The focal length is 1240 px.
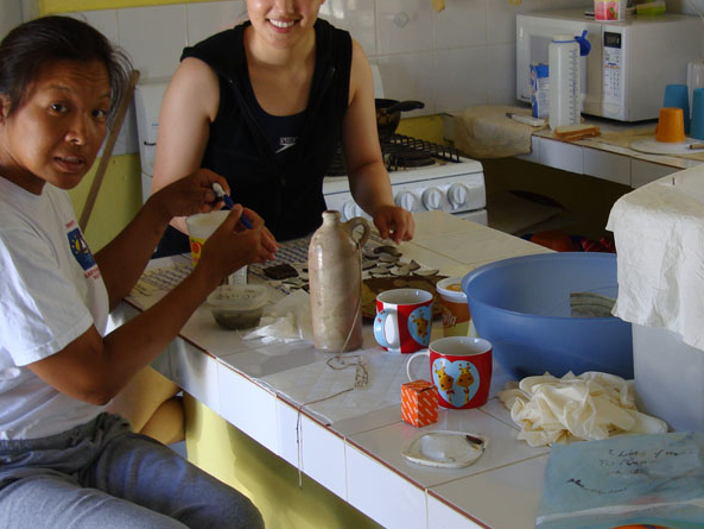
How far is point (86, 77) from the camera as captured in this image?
6.35ft

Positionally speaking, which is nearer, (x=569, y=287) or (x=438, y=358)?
(x=438, y=358)

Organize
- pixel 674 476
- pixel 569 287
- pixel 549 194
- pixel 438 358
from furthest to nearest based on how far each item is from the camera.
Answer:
pixel 549 194
pixel 569 287
pixel 438 358
pixel 674 476

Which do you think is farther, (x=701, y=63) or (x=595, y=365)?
(x=701, y=63)

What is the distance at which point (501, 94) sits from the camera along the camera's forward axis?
15.1 feet

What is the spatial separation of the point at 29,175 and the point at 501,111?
2.65 metres

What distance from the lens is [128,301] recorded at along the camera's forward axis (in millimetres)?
2391

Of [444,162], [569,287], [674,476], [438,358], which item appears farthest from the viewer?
[444,162]

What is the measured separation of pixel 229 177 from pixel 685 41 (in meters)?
2.13

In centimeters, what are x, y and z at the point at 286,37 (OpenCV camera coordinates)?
(-13, -46, 256)

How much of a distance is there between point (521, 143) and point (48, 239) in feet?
7.80

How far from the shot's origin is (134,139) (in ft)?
12.9

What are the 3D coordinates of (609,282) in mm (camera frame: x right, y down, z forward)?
(438, 31, 2093)

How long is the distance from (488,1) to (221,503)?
9.78 ft

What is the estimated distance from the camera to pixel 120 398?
8.09 ft

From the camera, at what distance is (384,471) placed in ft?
5.43

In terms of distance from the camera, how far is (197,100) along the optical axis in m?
2.63

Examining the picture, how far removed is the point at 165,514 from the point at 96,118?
2.03 ft

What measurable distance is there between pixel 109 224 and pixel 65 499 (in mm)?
2163

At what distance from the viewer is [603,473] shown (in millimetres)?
1541

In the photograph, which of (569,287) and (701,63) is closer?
(569,287)

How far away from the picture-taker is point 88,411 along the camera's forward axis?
81.0 inches

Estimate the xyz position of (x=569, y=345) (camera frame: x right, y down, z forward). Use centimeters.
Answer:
(32, 12, 183)
